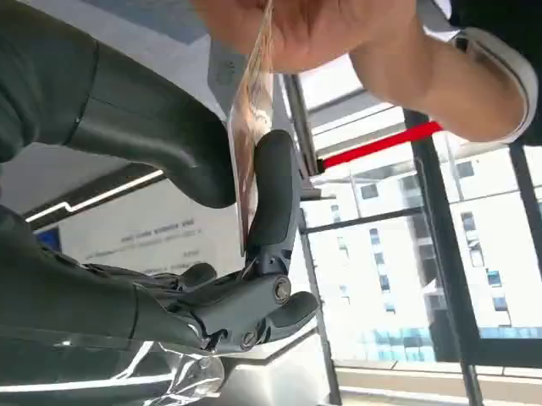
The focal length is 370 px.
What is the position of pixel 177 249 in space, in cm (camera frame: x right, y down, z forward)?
(-92.7, 46.5, 358.2)

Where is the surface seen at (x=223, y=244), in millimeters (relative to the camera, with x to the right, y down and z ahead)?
(-428, 372, 3300)

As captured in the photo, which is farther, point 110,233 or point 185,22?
point 110,233

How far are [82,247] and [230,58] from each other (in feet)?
12.623

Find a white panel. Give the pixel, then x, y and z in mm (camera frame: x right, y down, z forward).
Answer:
[151, 238], at (-1252, 368, 3769)

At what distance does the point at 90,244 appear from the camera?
4265 mm

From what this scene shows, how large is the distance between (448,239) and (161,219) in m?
2.642

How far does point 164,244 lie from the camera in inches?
144.60

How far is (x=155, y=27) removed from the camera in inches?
70.87

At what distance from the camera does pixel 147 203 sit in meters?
3.832

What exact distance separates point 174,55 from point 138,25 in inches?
13.69

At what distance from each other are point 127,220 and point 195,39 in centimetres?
254.8

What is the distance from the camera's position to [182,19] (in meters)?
1.787

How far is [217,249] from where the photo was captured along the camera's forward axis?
3.334 metres

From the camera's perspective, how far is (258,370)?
2902mm

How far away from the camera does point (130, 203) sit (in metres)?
3.961
